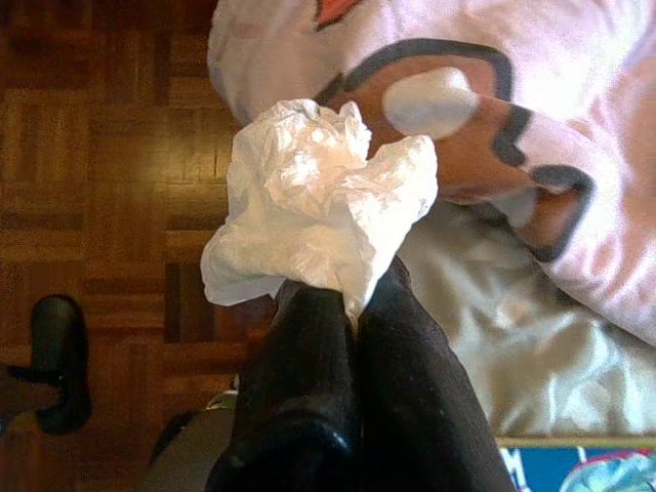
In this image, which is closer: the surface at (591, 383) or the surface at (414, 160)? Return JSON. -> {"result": "surface at (414, 160)"}
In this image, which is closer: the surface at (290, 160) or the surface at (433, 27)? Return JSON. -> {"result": "surface at (290, 160)"}
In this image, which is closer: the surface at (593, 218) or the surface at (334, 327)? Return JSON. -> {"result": "surface at (334, 327)"}
